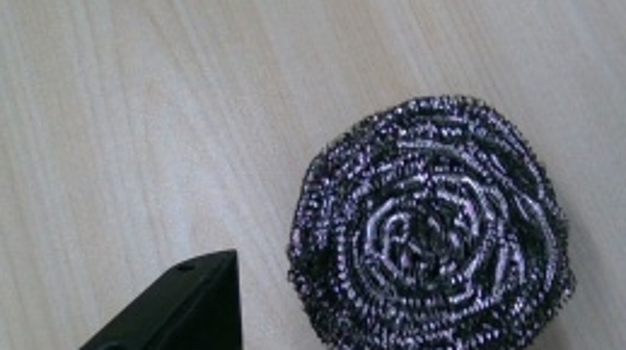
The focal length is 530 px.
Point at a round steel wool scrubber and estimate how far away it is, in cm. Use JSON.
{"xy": [431, 269], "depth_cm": 9.7}
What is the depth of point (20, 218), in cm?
15.2
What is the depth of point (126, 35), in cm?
15.7
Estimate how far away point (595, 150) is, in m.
0.14
